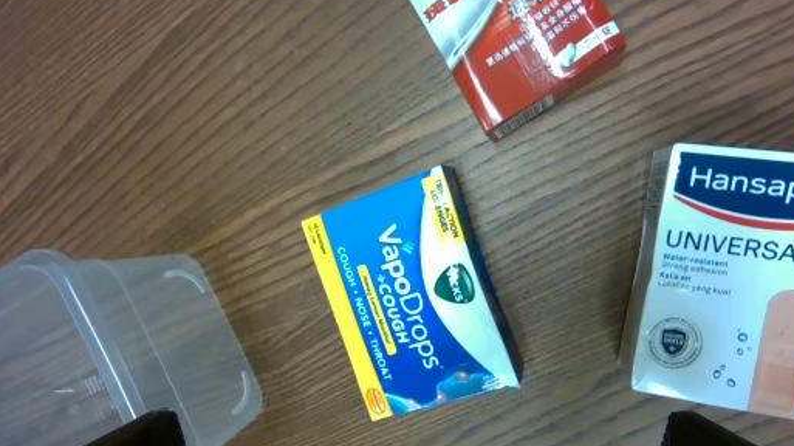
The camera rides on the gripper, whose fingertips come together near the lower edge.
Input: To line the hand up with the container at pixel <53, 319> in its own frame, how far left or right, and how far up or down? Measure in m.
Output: 0.256 left, 0.115 down
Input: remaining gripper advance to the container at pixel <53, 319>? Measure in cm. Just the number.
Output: 22.5
